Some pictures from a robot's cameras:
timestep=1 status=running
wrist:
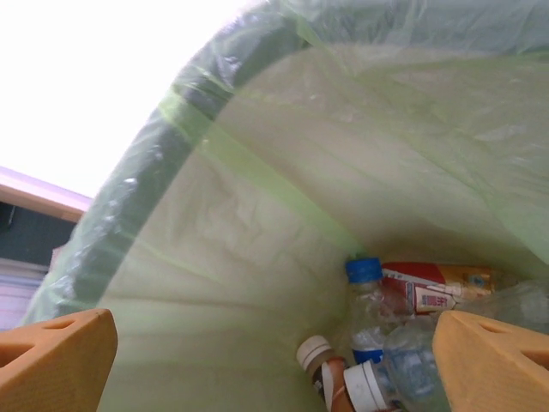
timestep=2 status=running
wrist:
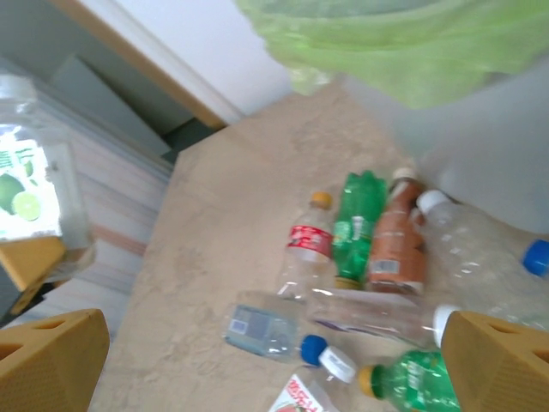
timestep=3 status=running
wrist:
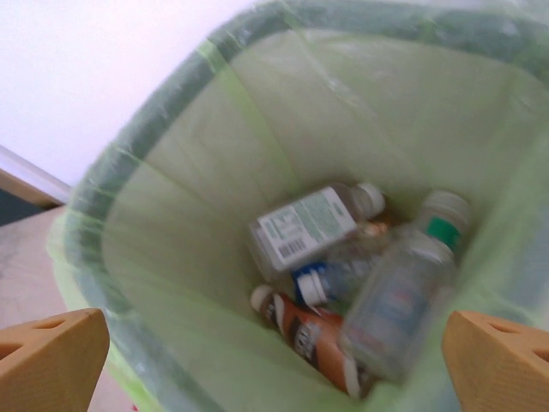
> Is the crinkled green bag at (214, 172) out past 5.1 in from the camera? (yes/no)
yes
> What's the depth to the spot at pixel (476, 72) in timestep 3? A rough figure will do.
That's 8 in.
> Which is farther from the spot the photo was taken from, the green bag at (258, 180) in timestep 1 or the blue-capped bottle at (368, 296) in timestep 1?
The blue-capped bottle is further away.
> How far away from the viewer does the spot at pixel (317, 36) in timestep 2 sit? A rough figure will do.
That's 7 in.
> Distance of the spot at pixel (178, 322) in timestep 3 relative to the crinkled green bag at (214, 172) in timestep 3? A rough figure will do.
Close to 6 in.
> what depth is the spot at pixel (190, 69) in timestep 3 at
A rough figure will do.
10 in, roughly.
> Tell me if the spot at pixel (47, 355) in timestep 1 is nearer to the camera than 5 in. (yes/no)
yes
